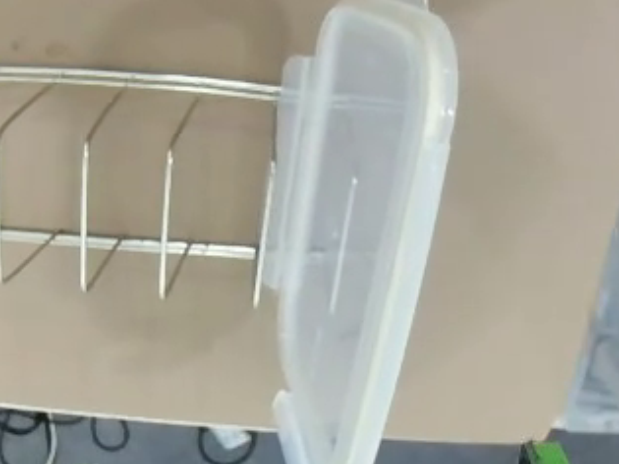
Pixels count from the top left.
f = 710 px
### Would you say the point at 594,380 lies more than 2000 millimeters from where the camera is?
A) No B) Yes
A)

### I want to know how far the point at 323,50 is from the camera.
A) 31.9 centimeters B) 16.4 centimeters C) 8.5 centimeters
A)

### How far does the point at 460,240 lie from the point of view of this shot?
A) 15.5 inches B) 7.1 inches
A)

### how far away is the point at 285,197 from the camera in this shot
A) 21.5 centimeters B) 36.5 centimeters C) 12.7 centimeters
B)

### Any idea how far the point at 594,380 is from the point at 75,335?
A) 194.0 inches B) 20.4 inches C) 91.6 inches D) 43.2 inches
D)

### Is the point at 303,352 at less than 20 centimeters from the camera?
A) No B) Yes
A)

